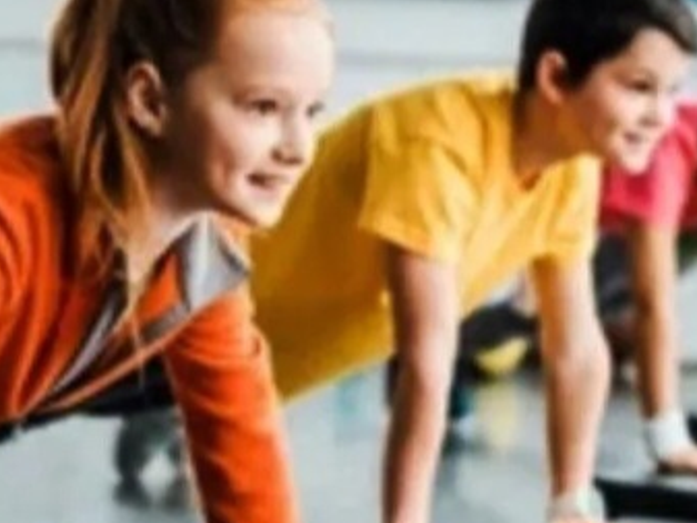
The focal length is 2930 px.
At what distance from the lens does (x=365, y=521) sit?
13.6 ft

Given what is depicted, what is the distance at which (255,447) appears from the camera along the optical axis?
2334 mm

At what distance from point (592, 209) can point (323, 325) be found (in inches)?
13.3

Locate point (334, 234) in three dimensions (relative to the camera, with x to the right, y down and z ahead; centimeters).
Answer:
(-2, -3, 320)

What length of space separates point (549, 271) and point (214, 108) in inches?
44.6

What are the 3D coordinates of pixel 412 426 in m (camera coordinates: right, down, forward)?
(0.06, 0.16, 2.88)

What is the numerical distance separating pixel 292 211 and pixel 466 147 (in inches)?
12.8

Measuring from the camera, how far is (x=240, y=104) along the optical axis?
2.14 meters

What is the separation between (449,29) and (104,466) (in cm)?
217

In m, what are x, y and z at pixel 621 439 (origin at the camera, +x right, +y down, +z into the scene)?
(0.47, 0.30, 5.06)

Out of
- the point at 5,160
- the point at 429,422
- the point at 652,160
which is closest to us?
the point at 5,160

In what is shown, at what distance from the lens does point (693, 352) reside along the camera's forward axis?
21.5 ft

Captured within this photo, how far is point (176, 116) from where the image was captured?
2145 millimetres

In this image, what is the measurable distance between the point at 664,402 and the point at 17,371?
1681 mm

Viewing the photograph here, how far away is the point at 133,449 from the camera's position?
448 cm

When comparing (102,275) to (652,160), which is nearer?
(102,275)

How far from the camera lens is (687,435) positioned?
13.5ft

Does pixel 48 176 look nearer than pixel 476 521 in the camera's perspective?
Yes

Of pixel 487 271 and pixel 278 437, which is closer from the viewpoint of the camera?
pixel 278 437

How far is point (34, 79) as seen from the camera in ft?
21.4

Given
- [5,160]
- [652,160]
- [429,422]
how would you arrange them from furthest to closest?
[652,160], [429,422], [5,160]

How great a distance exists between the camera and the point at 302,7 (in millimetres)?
2155

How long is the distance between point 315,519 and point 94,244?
6.70ft
